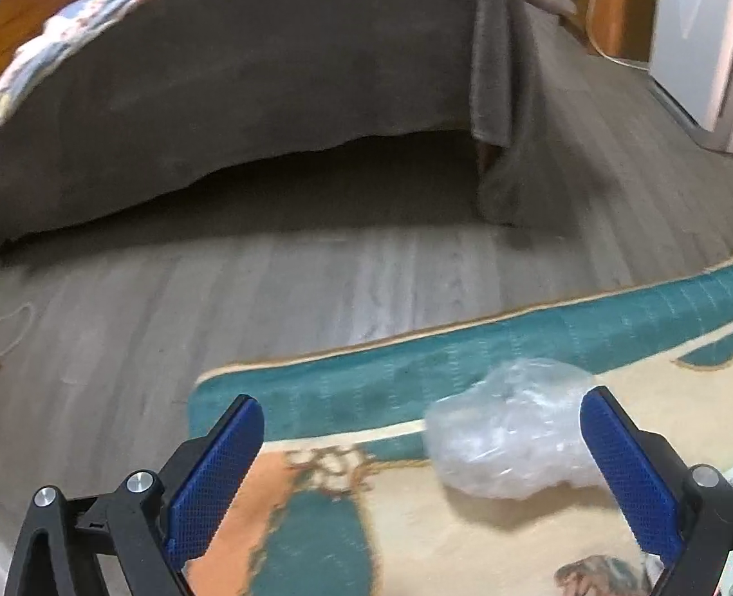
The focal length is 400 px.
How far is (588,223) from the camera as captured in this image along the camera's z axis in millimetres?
577

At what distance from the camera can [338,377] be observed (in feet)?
0.76

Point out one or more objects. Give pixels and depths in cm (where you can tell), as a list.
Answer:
- crumpled clear plastic bag (511, 430)
- patterned rug (424, 556): 17.0 cm
- white appliance (726, 35)
- grey cover (269, 54): 50.4 cm

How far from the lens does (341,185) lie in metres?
0.76

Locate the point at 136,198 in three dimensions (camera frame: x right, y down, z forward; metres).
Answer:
(-0.528, -0.214, 0.766)

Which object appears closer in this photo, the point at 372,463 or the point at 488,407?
the point at 488,407

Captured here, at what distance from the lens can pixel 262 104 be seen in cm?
56.8

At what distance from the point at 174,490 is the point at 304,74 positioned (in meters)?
0.59

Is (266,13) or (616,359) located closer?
(616,359)

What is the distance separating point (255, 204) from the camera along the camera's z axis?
779 mm

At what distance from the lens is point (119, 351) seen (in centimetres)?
62.0

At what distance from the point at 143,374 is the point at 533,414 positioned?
615 millimetres

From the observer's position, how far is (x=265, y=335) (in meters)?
0.57

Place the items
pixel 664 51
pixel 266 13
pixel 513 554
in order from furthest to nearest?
1. pixel 664 51
2. pixel 266 13
3. pixel 513 554

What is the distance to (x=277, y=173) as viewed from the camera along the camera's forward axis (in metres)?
0.83

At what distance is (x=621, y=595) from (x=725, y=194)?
834mm

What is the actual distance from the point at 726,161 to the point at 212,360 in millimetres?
1161

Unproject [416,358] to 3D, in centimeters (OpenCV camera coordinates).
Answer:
(2.9, 3.6, 23.0)
